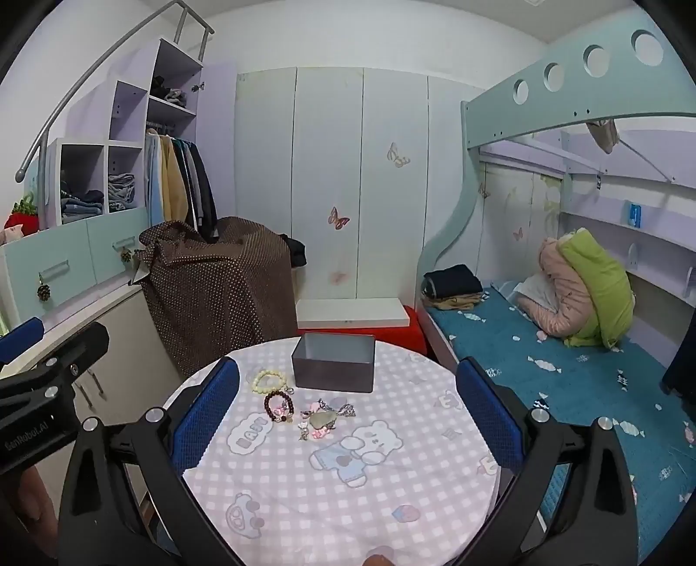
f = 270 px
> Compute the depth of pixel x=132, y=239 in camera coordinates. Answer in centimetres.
Along the camera's viewing axis, pixel x=132, y=239 is 81.7 cm out.
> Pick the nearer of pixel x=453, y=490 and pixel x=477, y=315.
Of pixel x=453, y=490 and pixel x=477, y=315, the one in front from the camera's view is pixel x=453, y=490.
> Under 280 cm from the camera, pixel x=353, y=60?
Yep
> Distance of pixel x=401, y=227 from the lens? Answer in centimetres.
Pixel x=401, y=227 sits 154.5 cm from the camera.
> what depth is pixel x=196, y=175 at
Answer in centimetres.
The distance from the camera to pixel x=196, y=175 is 117.2 cm.
